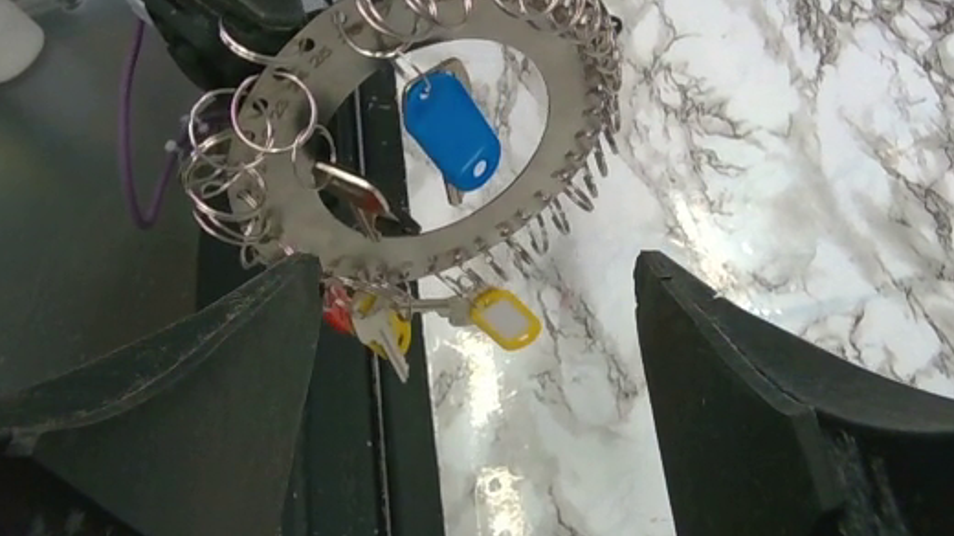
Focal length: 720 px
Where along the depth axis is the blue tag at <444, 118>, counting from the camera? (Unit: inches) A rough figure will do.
about 9 in
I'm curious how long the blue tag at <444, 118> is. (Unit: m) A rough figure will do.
about 0.04 m
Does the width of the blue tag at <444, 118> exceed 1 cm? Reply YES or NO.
YES
